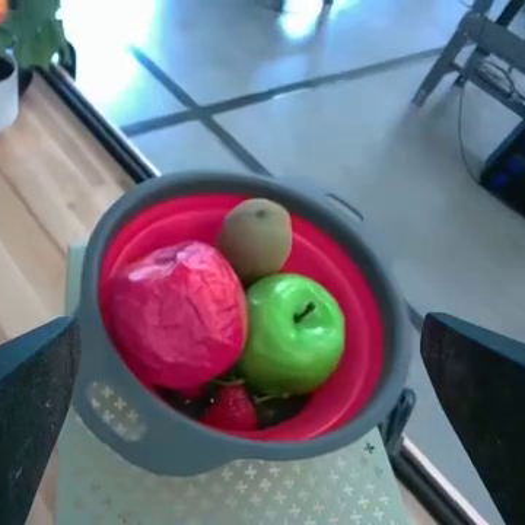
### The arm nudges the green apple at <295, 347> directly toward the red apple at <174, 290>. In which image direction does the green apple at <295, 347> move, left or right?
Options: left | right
left

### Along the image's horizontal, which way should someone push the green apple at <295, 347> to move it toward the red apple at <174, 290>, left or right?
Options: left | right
left

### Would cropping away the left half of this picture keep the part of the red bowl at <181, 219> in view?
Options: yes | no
no

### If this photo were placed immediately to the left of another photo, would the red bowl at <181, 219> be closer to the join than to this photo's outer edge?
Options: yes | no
no

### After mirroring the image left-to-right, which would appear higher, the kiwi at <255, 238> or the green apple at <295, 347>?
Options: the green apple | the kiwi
the kiwi

